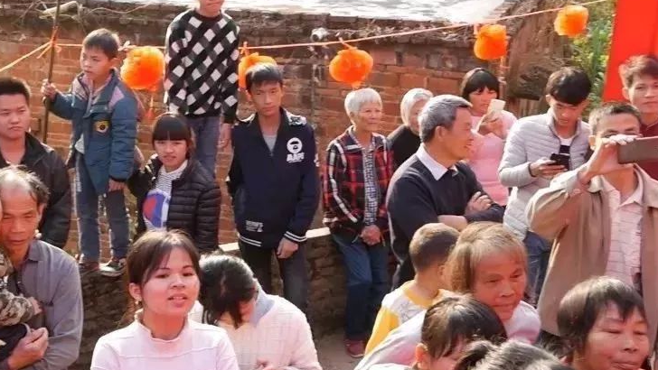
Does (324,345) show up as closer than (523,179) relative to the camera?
No

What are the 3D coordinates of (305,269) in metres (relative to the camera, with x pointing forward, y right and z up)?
(5.74, -0.14, -0.50)

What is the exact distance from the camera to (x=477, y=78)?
5.95 metres

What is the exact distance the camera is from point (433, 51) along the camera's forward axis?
8.20 meters

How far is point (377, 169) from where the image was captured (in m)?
5.69

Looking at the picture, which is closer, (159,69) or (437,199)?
(437,199)

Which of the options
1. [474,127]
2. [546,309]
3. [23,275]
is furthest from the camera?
[474,127]

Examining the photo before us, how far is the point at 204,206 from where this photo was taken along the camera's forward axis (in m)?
5.18

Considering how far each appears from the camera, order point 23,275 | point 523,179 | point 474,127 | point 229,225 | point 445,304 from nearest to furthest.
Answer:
point 445,304, point 23,275, point 523,179, point 474,127, point 229,225

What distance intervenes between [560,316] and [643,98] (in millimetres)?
2006

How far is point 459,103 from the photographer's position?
4655 mm

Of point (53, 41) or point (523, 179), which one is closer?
point (523, 179)

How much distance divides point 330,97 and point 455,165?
404 centimetres

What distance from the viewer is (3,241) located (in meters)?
3.44

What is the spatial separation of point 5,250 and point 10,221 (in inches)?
4.8

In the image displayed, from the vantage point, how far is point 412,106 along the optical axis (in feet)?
19.3

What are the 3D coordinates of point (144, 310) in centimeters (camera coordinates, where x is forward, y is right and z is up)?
(311, -60, -41)

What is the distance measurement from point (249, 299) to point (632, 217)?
5.36ft

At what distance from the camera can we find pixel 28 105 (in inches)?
190

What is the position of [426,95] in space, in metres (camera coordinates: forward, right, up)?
(5.88, 0.57, 0.54)

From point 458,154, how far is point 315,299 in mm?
1982

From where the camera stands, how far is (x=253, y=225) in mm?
5562

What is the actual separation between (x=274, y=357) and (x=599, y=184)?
5.01 ft
